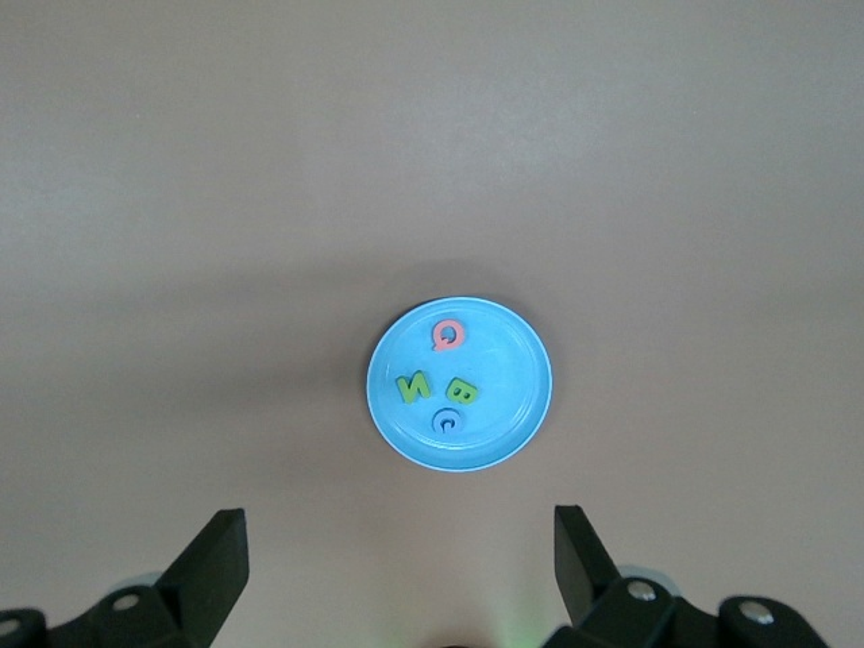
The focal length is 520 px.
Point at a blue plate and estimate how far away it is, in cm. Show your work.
Pixel: (461, 370)
Edges: (367, 384), (551, 384)
Apparent size = 551 - 367 = 184 px
Physical size ~ 19.9 cm
Distance = focal length * physical size / apparent size = 520 * 19.9 / 184 = 56.2 cm
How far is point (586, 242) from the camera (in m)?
0.547
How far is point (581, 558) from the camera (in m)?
0.118
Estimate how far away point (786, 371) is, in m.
0.589
